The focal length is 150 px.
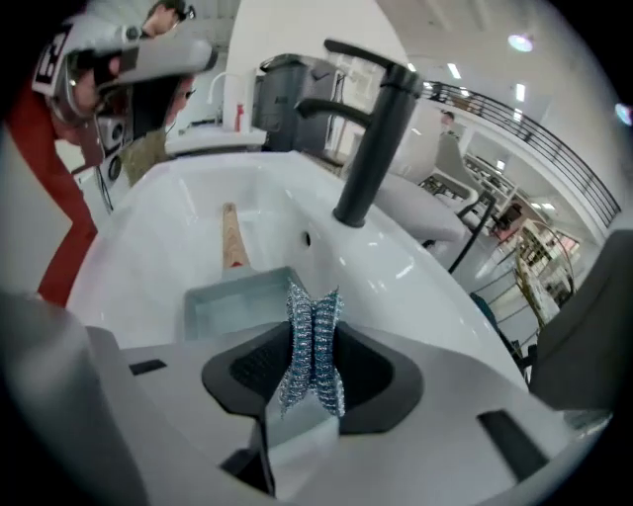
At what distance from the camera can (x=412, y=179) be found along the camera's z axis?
0.68 metres

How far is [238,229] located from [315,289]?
14.8 centimetres

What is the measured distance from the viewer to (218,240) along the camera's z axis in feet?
0.82

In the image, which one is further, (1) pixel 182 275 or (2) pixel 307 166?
(2) pixel 307 166

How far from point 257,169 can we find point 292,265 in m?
0.22

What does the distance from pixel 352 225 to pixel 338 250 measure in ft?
0.13

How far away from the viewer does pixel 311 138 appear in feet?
3.00

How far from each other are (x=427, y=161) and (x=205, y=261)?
0.98m

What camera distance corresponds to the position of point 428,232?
1.314 feet

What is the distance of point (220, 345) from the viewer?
0.202 feet

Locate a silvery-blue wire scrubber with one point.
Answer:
(314, 348)

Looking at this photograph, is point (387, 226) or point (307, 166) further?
point (307, 166)

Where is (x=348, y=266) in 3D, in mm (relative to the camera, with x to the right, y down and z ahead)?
(31, 14, 144)

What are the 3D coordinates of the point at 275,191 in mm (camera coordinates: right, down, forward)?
(-76, -110, 254)

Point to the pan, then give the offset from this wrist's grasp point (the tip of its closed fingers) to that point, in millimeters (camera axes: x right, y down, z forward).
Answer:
(230, 302), offset (-115, 19, 81)

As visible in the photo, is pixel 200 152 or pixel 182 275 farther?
pixel 200 152

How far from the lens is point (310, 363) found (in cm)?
8.8

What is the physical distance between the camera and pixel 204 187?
0.25 m

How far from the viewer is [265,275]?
21.1 cm
